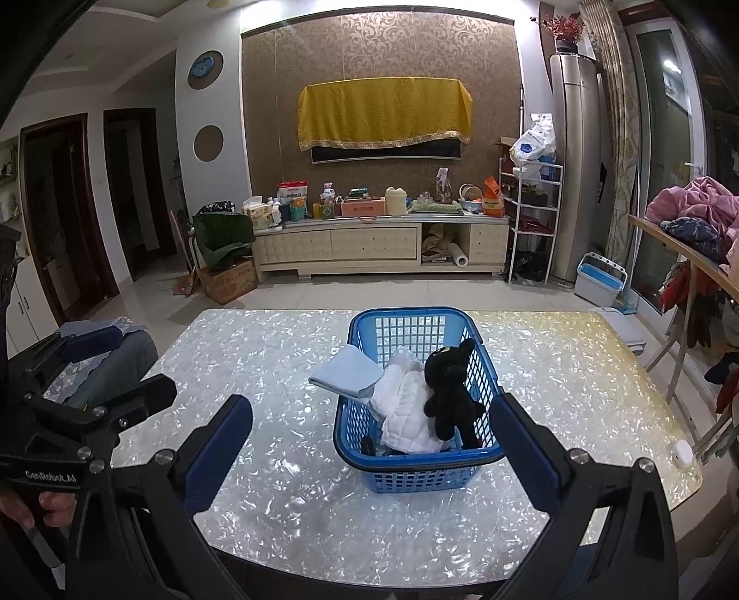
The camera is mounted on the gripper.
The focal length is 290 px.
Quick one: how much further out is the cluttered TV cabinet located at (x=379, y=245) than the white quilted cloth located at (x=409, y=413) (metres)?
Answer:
1.410 m
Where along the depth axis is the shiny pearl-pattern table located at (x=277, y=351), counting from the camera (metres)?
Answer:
0.569 m
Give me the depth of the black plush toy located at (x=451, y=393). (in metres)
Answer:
0.329 m
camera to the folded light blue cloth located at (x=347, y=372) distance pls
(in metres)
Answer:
0.309 m
